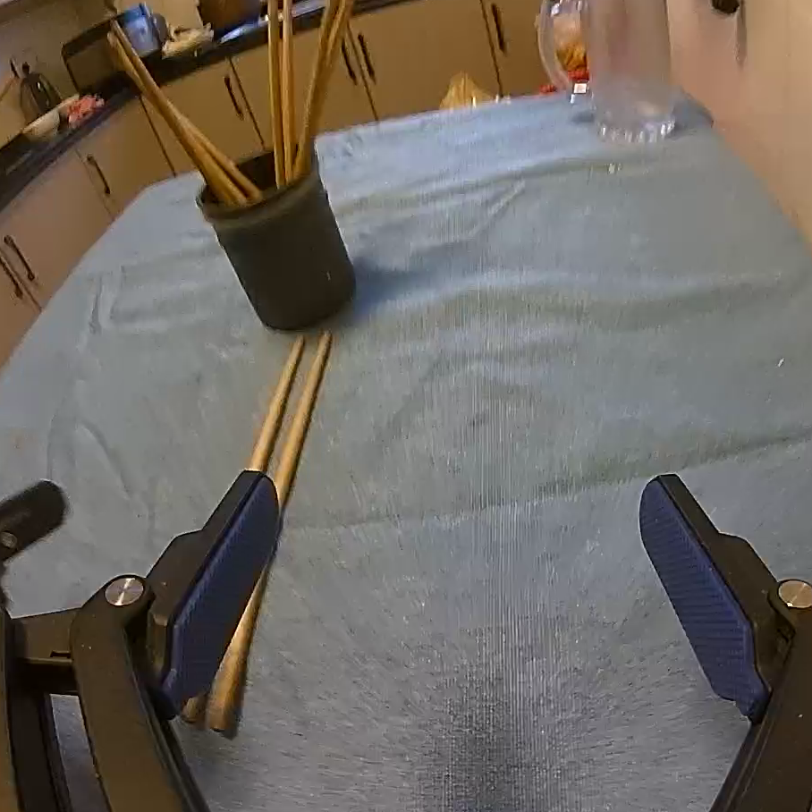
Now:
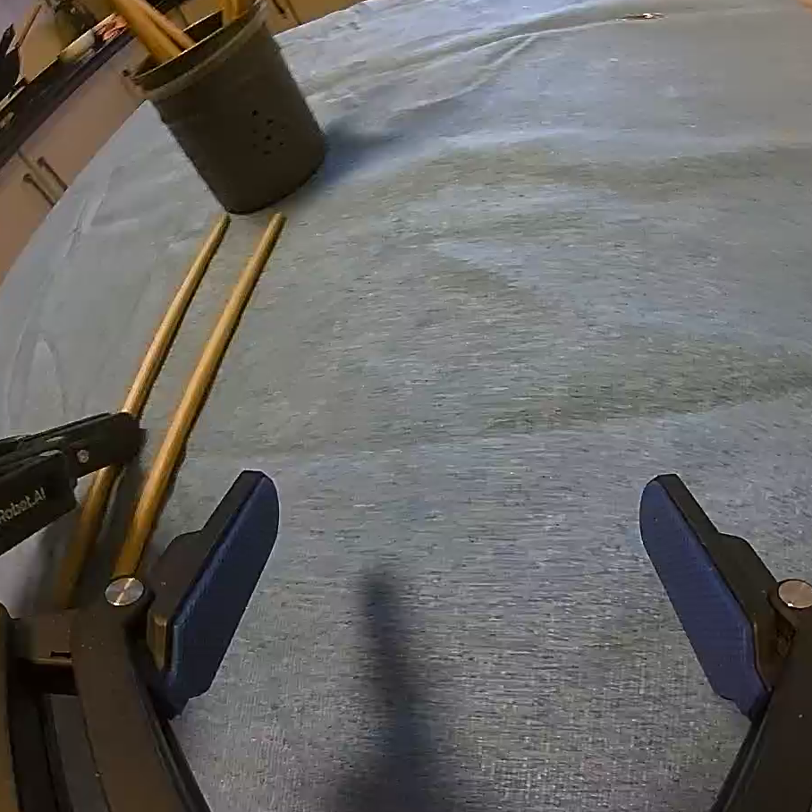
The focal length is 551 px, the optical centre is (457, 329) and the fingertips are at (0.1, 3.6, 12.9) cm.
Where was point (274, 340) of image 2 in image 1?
[352, 437]
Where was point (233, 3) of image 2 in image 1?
[289, 151]
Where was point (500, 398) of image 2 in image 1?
[541, 473]
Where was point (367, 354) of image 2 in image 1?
[432, 446]
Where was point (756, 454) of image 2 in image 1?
[712, 496]
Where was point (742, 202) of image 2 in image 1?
[692, 329]
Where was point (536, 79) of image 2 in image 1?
[527, 226]
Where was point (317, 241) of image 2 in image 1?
[368, 359]
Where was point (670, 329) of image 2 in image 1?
[650, 420]
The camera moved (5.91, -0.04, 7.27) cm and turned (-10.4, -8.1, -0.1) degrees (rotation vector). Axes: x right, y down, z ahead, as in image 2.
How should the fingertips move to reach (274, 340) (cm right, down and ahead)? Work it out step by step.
Match in image 1: (352, 437)
Lens distortion: small
Corrected for the turn = (352, 437) rotated by (10.4, 8.1, 0.1) degrees = (432, 334)
Shift in x = 432 − 274 = 158 px
Pixels from centre = 432 − 457 = -25 px
Depth = (focal length × move right − pixels from centre × move ahead) ÷ shift = (551 × 5.91 − (-25) × 7.27) ÷ 158 = (3256.41 − (-181.75)) ÷ 158 = 3438.16 ÷ 158 = 21.8 cm
Right of the camera ≈ -7.5 cm
Down from the camera ≈ 0.5 cm
Offset = (right, down, depth) − fingertips = (-7.5, 0.5, 21.8) − (0.1, 3.6, 12.9) = (-7.6, -3.1, 8.9) cm
If I closed now, would that point be between the fingertips? no
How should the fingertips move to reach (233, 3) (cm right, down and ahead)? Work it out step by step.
Match in image 1: (289, 151)
Lens distortion: too large to triangulate
Estimated depth ≈ 22.7 cm
Right of the camera ≈ -11.4 cm
Down from the camera ≈ -16.6 cm
Offset = (right, down, depth) − fingertips = (-11.4, -16.6, 22.7) − (0.1, 3.6, 12.9) = (-11.5, -20.2, 9.8) cm
If I closed now, would that point be between the fingertips? no
